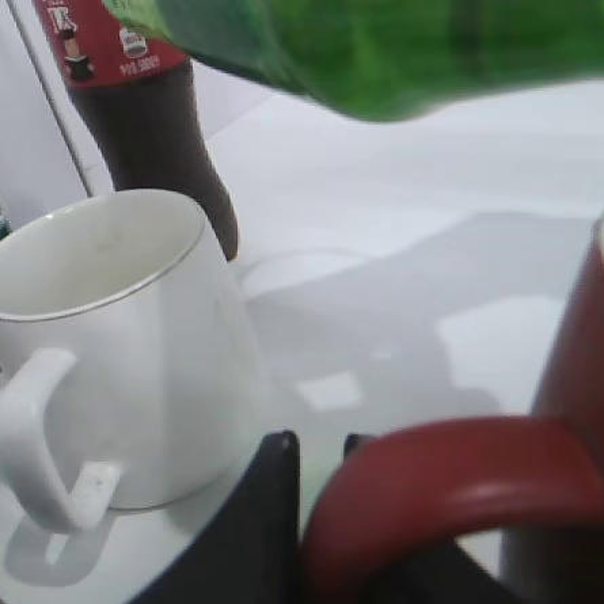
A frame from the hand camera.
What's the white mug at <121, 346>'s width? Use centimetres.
8.4 centimetres
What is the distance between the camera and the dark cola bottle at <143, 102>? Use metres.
Maybe 0.287 metres.
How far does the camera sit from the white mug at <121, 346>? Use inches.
It's about 7.8 inches away.
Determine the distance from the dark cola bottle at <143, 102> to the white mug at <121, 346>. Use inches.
Best guess: 5.3 inches.
